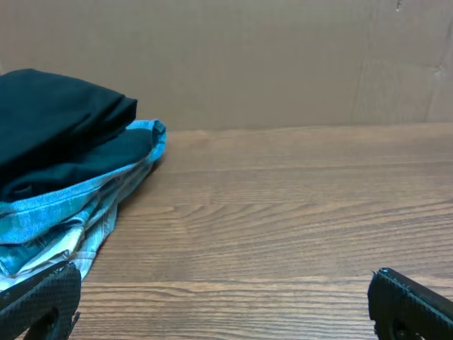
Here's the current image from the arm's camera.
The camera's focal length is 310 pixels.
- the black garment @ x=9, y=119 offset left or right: 0.21 meters to the left.
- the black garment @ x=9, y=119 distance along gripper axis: 0.22 meters.
